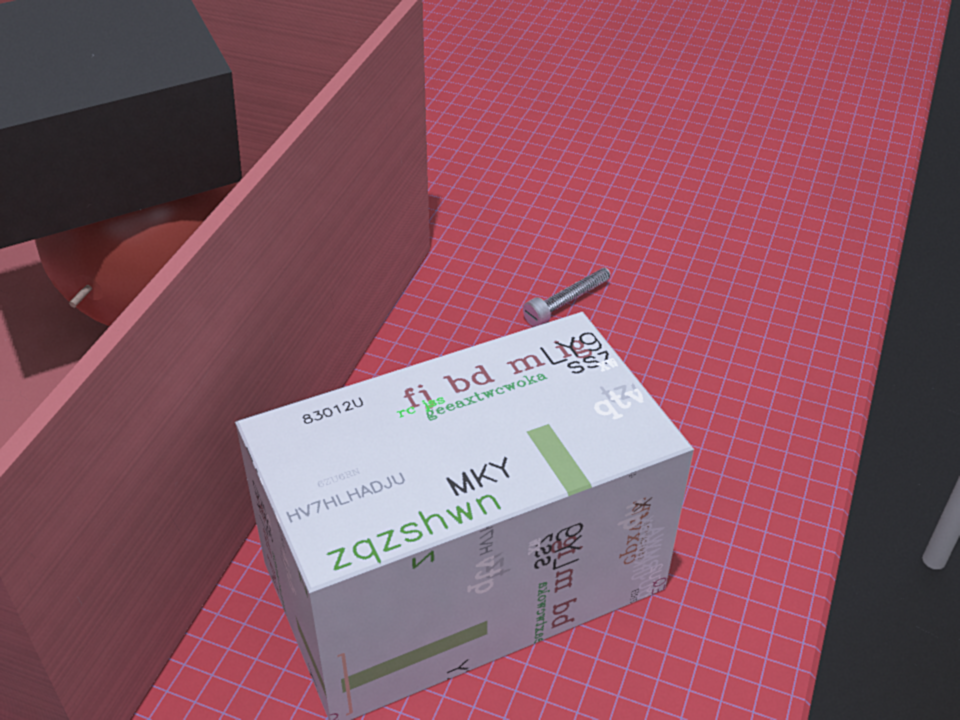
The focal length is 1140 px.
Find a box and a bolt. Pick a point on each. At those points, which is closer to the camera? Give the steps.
Box: at (463, 509), depth ~ 31.1 cm
Bolt: at (543, 308), depth ~ 46.4 cm
Comparison: 31.1 < 46.4
Closer: box
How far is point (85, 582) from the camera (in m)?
0.297
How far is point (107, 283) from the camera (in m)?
0.413
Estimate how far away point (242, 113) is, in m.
0.484
